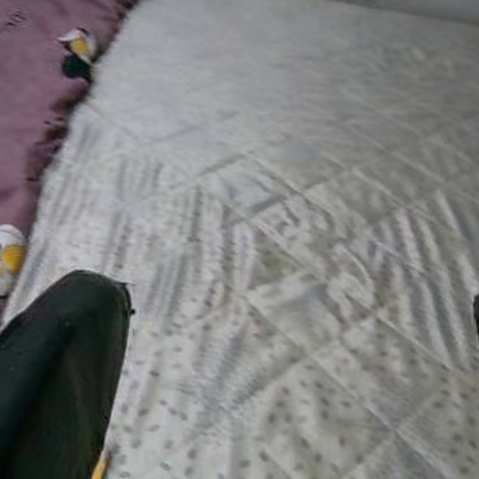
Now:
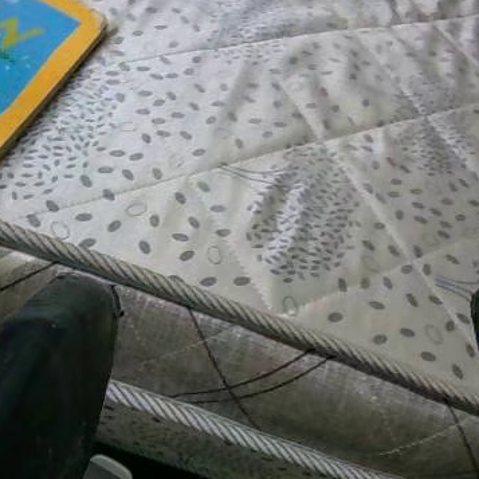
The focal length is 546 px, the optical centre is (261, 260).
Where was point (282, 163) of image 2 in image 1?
out of view
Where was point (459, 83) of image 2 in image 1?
[413, 379]
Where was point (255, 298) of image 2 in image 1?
out of view
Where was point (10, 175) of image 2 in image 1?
out of view
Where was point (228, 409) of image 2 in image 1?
out of view
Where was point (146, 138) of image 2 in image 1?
out of view
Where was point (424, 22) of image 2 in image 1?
[368, 319]
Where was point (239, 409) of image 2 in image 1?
out of view
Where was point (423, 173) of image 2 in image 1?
out of view
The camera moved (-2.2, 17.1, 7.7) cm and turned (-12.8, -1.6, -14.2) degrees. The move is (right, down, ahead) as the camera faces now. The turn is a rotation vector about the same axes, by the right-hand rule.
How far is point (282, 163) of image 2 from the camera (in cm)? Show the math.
In image 1: out of view, so can't triangulate
Estimated depth ≈ 33.5 cm
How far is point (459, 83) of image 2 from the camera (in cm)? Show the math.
In image 1: (413, 379)
Lens distortion: small
With the camera's turn undone = (413, 379) rotated by (12.8, 1.6, 14.2) degrees = (406, 291)
Shift in y = 291 - 83 = 208 px
Pixels from centre = 291 - 260 = 31 px
Depth = (focal length * move down - pixels from centre * move ahead) / shift = (546 * 17.1 - 31 * 7.7) / 208 = (9336.6 - 238.7) / 208 = 9097.9 / 208 = 43.7 cm
